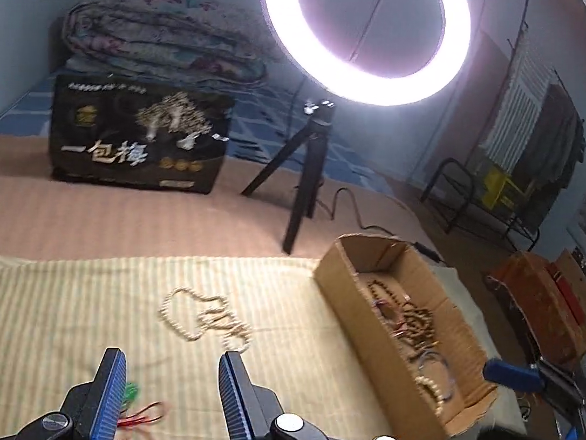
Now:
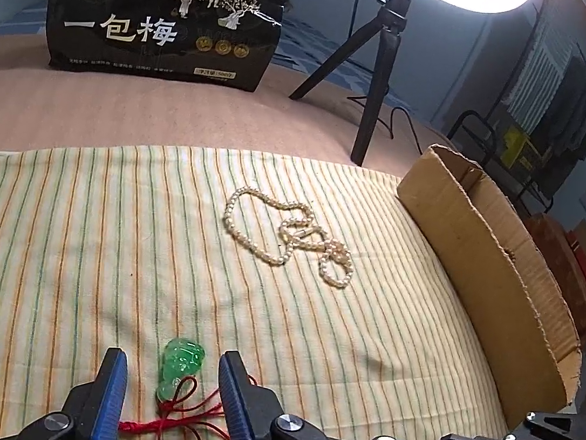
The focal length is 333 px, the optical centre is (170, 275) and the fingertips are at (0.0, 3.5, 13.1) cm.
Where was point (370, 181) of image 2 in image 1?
[290, 268]
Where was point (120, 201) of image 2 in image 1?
[97, 299]
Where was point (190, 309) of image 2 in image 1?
[133, 367]
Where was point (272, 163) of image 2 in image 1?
[204, 265]
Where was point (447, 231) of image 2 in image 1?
[346, 306]
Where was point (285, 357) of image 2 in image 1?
[187, 396]
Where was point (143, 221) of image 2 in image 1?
[110, 312]
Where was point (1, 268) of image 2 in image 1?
[28, 340]
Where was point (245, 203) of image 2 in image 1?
[178, 298]
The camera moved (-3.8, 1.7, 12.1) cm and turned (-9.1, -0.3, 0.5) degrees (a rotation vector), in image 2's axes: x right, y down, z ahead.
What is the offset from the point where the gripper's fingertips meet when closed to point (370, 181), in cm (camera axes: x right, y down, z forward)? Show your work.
Match in image 1: (290, 268)
Lens distortion: too large to triangulate
Estimated depth ~ 26.0 cm
Right of the camera ~ 18.7 cm
Down from the camera ~ -8.8 cm
Offset = (right, down, depth) - fingertips = (18.7, -8.8, 26.0) - (0.0, 3.5, 13.1) = (18.7, -12.3, 12.9) cm
Between the fingers? no
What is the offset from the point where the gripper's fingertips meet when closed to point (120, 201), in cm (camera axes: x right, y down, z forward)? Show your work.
Match in image 1: (97, 299)
Lens distortion: too large to triangulate
Estimated depth ~ 18.1 cm
Right of the camera = (x - centre x) * depth / focal length = (120 - 170) * 18.1 / 333 = -2.7 cm
Down from the camera = (y - centre y) * depth / focal length = (201 - 275) * 18.1 / 333 = -4.0 cm
Offset = (right, down, depth) - fingertips = (-2.7, -4.0, 18.1) - (0.0, 3.5, 13.1) = (-2.7, -7.5, 5.0) cm
Between the fingers? no
